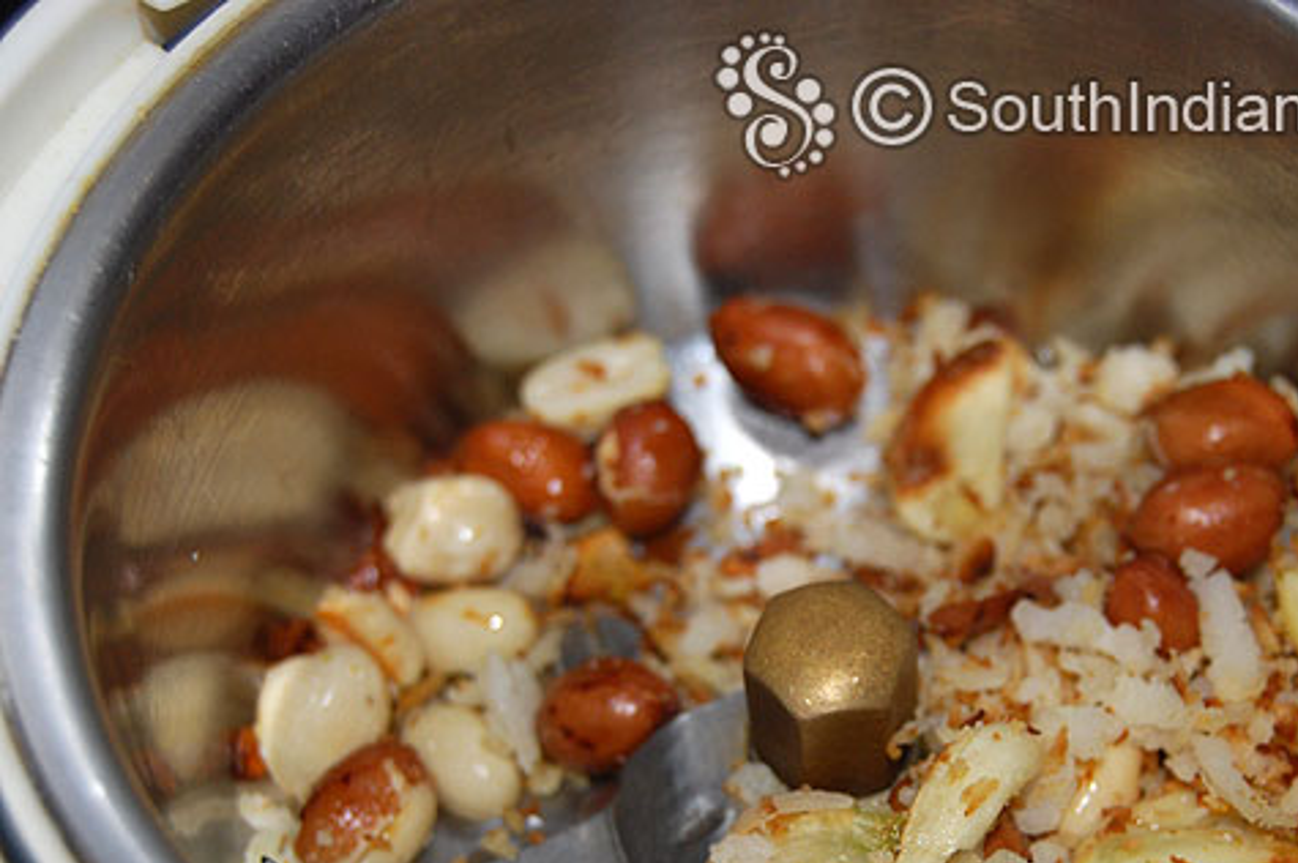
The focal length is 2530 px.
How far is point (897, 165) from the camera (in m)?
0.211
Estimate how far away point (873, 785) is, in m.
0.190
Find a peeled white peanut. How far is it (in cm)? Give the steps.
Pixel: (318, 714)
Edges: (269, 771), (370, 656)
Span in pixels = sqrt((370 - 269)^2 + (771 - 656)^2) = 153 px
True span ≈ 1.2 cm
Distance from the camera = focal length * true span / span in pixels = 2530 * 1.2 / 153 = 19.8 cm
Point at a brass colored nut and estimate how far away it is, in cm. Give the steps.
Pixel: (829, 686)
Edges: (829, 790), (832, 583)
Span in pixels = sqrt((832 - 829)^2 + (790 - 583)^2) = 207 px
True span ≈ 1.5 cm
Distance from the camera = focal length * true span / span in pixels = 2530 * 1.5 / 207 = 18.3 cm
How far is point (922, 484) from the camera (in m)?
0.207
